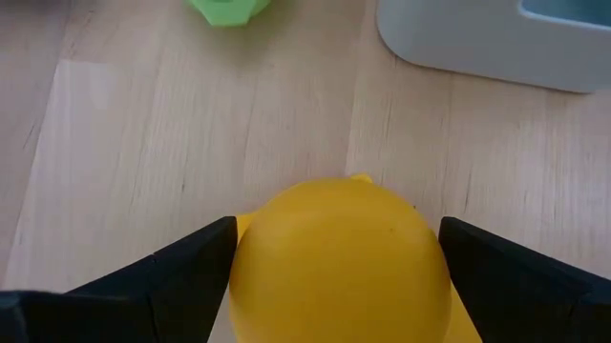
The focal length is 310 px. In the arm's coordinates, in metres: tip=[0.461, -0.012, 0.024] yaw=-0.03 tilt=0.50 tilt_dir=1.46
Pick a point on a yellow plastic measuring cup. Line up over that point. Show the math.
Yellow plastic measuring cup: at (341, 257)
Spot straight below the gripper: (336, 228)
Gap right in the picture ≈ -0.002 m
Gap up in the picture ≈ -0.008 m
Picture right, in the arm's axes = (cos(yaw), sin(yaw)) = (cos(-0.03), sin(-0.03)) = (1.000, -0.030)
Picture up, in the arm's axes = (-sin(yaw), cos(yaw)) = (0.030, 1.000)
Move = gap right × picture right + gap up × picture up = -0.002 × (1.000, -0.030) + (-0.008) × (0.030, 1.000) = (-0.002, -0.008) m
Goal = tip + move = (0.461, -0.012) + (-0.002, -0.008) = (0.459, -0.020) m
Distance to move = √((-0.002)² + (-0.008)²) = 0.008 m
Lined up before the move (within 0.02 m)? 0.008 < 0.02, so yes
